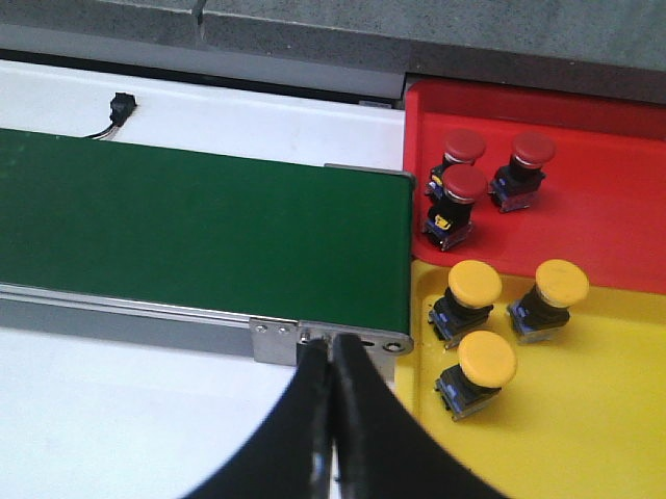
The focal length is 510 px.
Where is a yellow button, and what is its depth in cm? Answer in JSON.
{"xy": [489, 363], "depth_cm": 33.0}
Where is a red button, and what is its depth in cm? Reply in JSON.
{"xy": [463, 145], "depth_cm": 45.2}
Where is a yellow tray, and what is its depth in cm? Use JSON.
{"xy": [574, 428], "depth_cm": 38.2}
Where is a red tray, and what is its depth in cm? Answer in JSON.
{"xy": [597, 217], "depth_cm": 50.9}
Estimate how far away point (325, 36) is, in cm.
52.7
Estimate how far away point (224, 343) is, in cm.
40.9
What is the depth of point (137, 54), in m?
0.593
